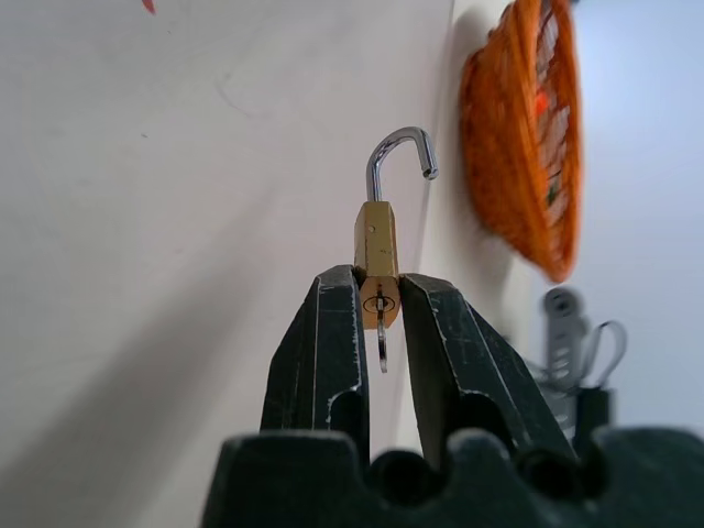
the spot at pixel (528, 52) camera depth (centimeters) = 29.2
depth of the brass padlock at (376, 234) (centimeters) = 11.0
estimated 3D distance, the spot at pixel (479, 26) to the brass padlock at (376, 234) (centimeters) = 38.7
